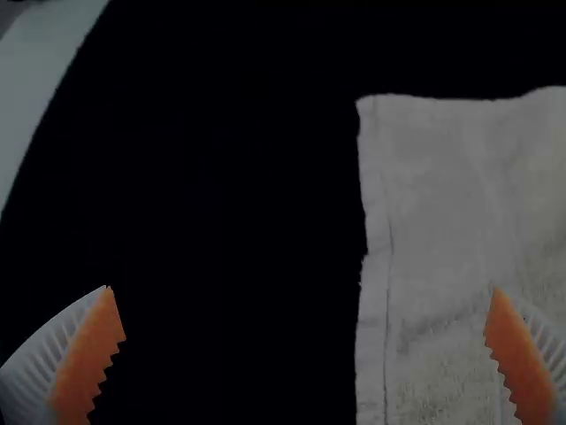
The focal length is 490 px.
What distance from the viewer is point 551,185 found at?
259 mm

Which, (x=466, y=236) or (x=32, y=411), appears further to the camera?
(x=466, y=236)

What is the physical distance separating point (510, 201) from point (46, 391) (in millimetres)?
250

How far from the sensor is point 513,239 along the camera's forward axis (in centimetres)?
24.5

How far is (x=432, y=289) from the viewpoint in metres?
0.233

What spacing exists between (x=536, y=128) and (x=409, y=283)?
0.471 feet

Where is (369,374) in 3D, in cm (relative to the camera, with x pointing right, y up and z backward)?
(2.8, -7.1, -21.4)

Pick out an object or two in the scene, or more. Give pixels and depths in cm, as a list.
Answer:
- towel [443, 221]: 25.5 cm

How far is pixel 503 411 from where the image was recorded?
192 mm

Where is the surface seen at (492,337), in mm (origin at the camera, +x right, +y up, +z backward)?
(51, -32, -123)

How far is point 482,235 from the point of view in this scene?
248 millimetres

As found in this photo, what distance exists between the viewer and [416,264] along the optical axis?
242 mm

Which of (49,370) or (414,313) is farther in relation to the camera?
(414,313)

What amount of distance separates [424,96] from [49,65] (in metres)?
0.383

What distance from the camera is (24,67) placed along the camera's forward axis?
0.438 metres

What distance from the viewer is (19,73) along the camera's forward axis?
0.432 metres

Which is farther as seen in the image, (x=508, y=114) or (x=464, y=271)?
(x=508, y=114)

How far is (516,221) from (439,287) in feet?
0.206
